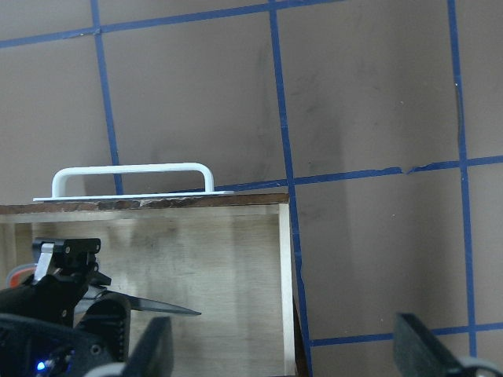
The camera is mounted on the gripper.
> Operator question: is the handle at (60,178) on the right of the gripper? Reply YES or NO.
NO
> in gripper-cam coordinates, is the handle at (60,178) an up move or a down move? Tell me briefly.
Up, toward the handle at (60,178).
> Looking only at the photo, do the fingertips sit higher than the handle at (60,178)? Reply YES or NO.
NO.
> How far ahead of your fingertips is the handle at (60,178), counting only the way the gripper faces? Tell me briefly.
225 millimetres from the fingertips.
